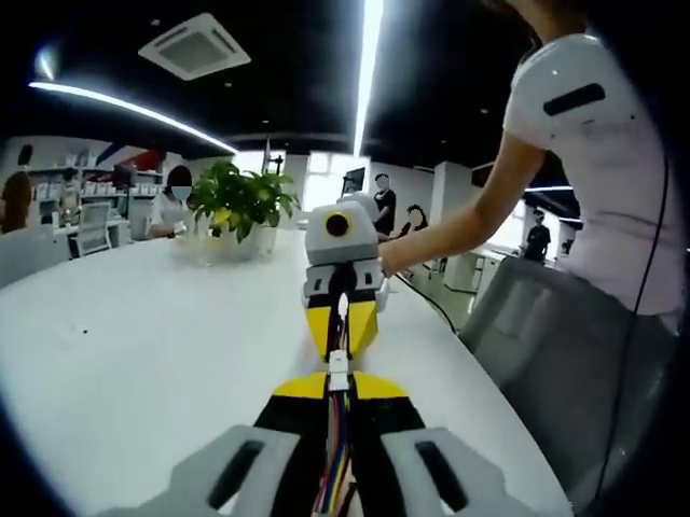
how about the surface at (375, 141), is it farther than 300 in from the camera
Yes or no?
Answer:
no
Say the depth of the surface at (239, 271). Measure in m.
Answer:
It's about 0.566 m away.
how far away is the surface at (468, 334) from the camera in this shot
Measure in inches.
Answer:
That's 13.8 in.
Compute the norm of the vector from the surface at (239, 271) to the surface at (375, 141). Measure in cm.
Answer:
Looks like 506.0 cm.
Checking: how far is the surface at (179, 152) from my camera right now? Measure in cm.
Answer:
Its depth is about 454.5 cm.
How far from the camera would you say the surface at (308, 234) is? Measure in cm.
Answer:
It's 24.0 cm away.
